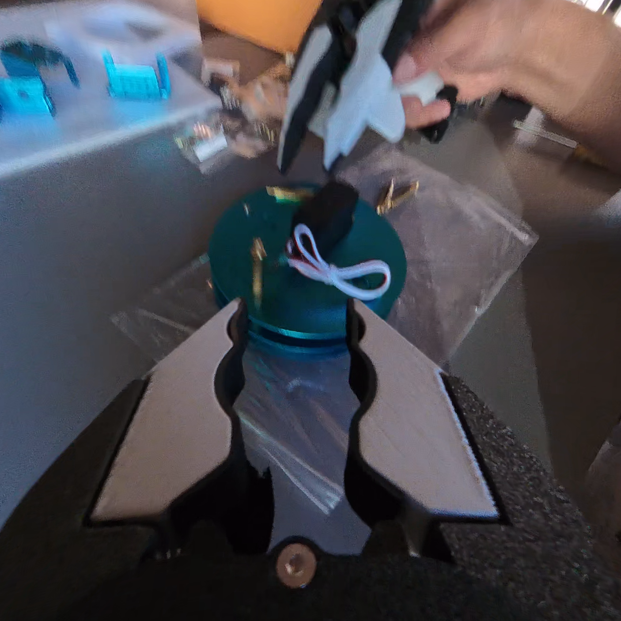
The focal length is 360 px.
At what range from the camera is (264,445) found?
0.190 meters

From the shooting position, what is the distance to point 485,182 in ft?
1.204

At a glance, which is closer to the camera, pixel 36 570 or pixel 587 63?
pixel 36 570

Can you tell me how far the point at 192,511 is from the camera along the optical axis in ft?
0.202

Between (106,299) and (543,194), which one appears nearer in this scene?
(106,299)

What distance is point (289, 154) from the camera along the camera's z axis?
25.3 centimetres

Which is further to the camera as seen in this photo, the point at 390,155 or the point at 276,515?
the point at 390,155

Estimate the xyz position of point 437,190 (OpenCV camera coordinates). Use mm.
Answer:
(119, -111, 349)

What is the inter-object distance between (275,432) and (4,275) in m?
0.206

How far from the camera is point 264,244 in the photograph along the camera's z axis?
0.215m

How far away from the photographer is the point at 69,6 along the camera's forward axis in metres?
0.463

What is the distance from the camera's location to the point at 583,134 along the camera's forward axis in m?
0.314

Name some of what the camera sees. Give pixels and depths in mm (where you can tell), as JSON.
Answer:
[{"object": "blue round disc", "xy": [377, 251], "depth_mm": 226}, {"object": "black servo", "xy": [329, 209], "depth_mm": 197}, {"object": "clear plastic bag", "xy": [451, 260]}, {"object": "looped wire", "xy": [336, 274]}]

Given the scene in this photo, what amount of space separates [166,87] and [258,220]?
0.253 m

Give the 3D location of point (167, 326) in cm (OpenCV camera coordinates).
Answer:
(-9.2, 1.2, 22.5)

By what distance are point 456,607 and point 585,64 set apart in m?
0.366

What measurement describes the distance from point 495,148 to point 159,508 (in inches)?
18.36

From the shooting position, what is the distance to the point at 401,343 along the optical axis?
106mm
